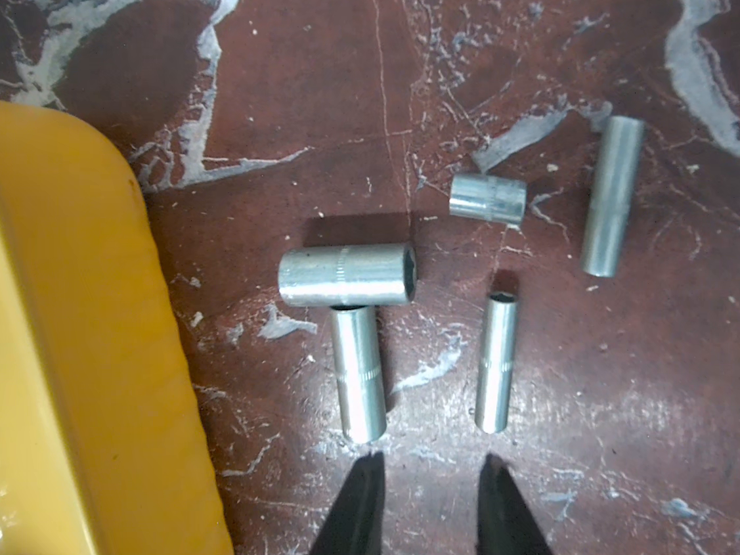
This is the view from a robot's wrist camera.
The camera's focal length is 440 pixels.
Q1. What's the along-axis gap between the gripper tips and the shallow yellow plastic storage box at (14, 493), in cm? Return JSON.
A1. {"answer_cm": 8}

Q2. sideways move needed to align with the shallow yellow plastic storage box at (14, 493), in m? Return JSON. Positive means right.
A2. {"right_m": -0.21}

